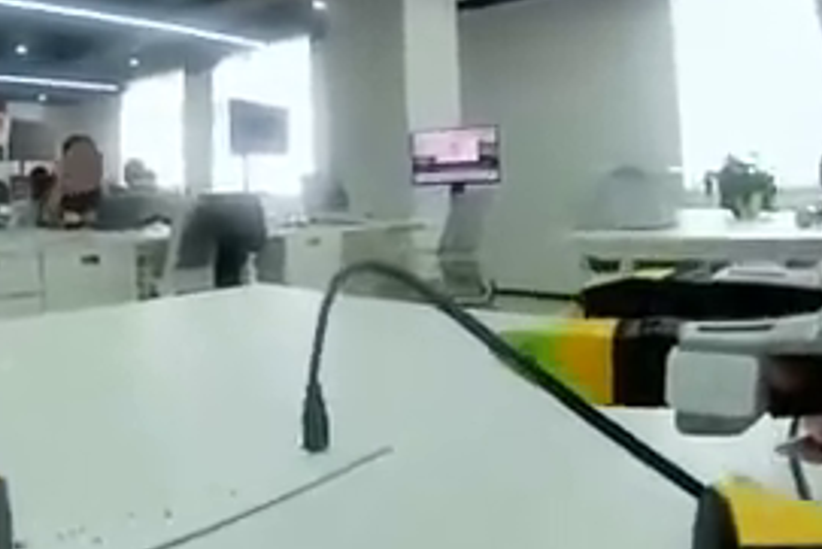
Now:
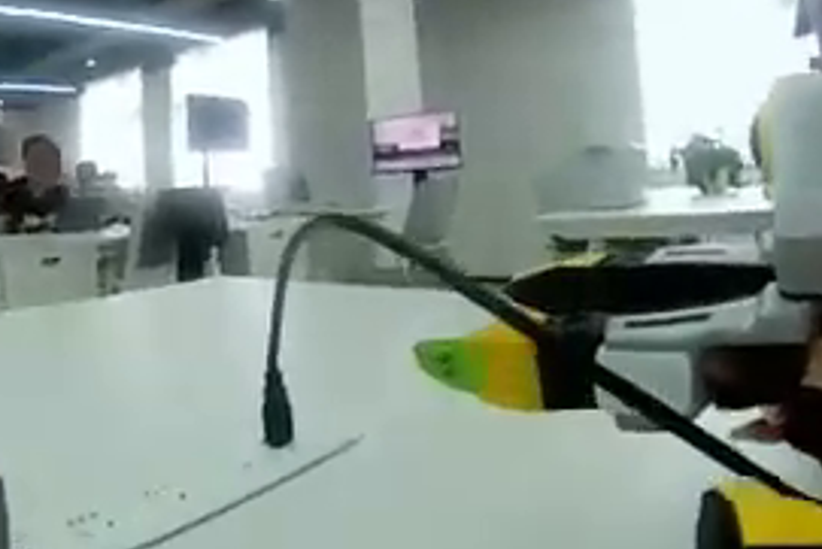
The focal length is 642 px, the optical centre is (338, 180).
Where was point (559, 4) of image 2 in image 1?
[600, 23]
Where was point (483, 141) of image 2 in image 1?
[521, 156]
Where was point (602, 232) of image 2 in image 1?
[634, 252]
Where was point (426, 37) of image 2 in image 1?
[467, 52]
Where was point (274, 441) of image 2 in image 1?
[312, 448]
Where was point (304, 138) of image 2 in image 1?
[344, 146]
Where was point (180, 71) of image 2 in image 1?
[222, 74]
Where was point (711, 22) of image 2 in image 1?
[749, 46]
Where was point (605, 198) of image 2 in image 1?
[638, 218]
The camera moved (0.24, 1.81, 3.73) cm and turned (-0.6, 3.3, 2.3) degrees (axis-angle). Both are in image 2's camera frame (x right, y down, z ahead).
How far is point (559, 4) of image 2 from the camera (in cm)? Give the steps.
Match in image 1: (600, 23)
Lens distortion: too large to triangulate
Depth ≈ 478.8 cm
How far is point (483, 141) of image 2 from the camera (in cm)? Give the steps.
Match in image 1: (521, 156)
Lens distortion: small
Without the rotation = (521, 156) rotated by (0.6, -3.3, -2.3) degrees = (480, 143)
Shift in x = 480 - 483 = -3 px, too small to triangulate
Depth ≈ 525.1 cm
